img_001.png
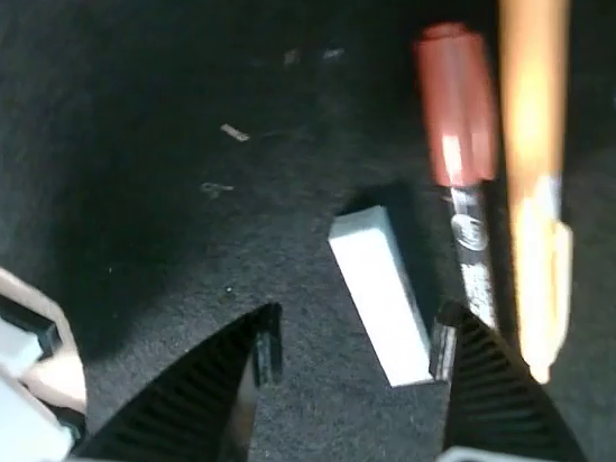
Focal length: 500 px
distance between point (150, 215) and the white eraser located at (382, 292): 3.3 inches
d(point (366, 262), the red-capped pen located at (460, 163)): 1.7 inches
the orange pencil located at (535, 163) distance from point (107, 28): 5.0 inches
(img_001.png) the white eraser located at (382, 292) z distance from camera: 6.5 inches
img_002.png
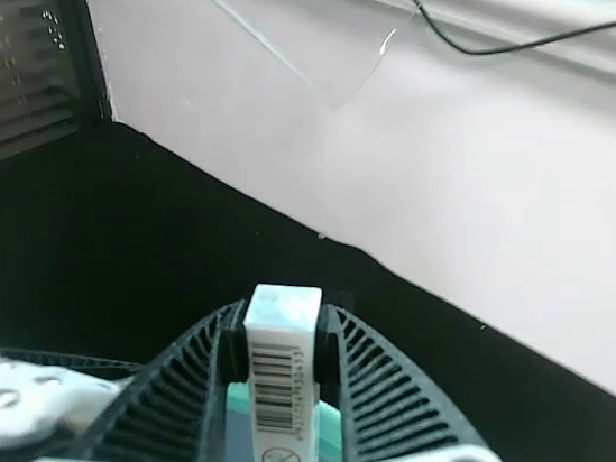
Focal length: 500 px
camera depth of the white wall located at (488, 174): 15.0 inches
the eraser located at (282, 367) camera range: 4.9 inches
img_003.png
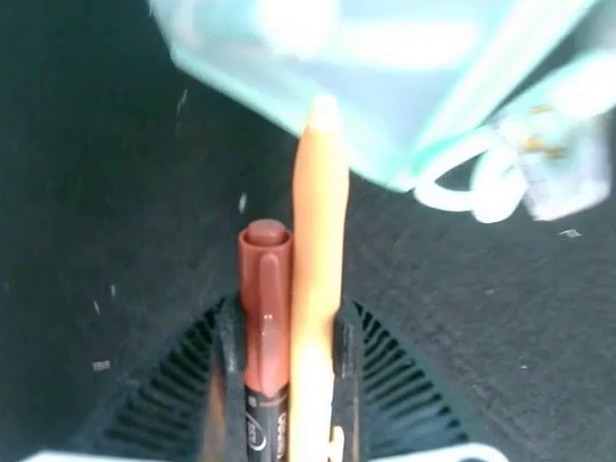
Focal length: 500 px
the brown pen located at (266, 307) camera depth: 5.1 inches
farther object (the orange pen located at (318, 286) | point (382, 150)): Point (382, 150)
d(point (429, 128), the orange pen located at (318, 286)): 6.4 inches
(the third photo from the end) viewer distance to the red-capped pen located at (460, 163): 5.5 inches
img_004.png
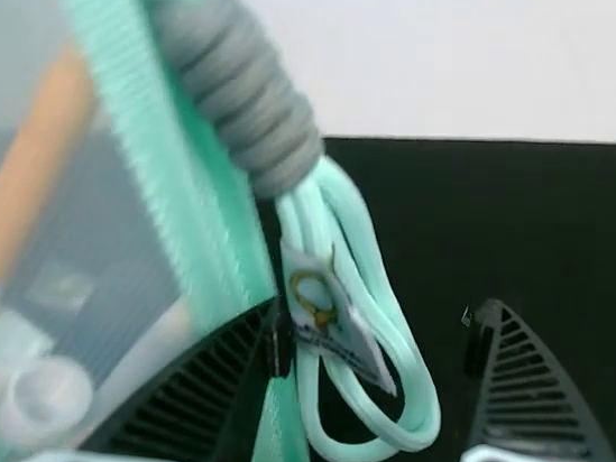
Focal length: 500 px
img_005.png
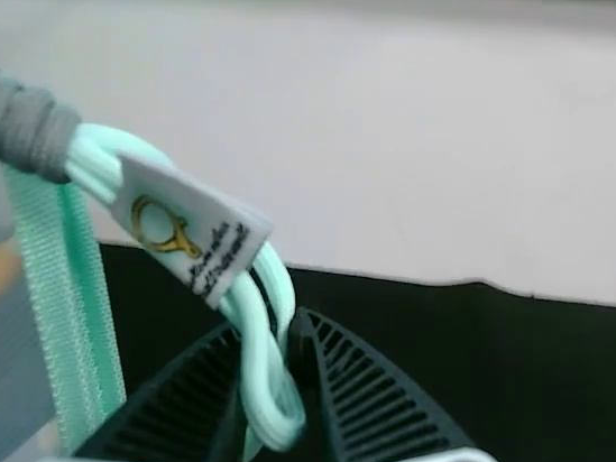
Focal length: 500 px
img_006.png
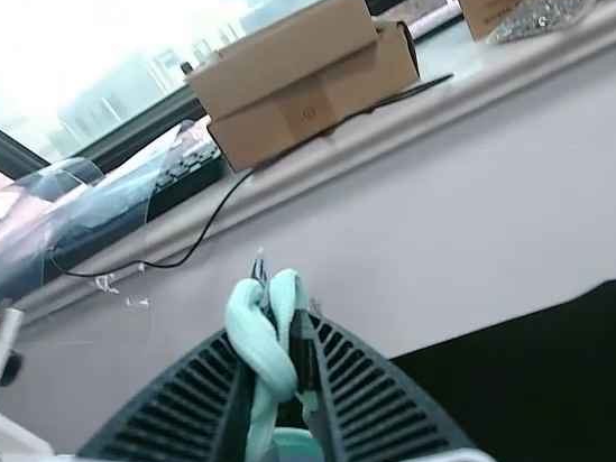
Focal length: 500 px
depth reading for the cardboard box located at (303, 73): 17.5 inches
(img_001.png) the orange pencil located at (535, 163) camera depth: 5.4 inches
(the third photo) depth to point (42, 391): 9.4 inches
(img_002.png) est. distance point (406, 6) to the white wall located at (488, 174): 5.4 inches
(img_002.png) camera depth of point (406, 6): 12.8 inches
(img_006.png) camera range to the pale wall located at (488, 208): 18.9 inches
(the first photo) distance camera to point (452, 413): 3.6 inches
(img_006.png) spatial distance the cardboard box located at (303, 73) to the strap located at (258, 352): 14.5 inches
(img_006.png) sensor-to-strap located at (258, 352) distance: 4.5 inches
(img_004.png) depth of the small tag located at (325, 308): 5.2 inches
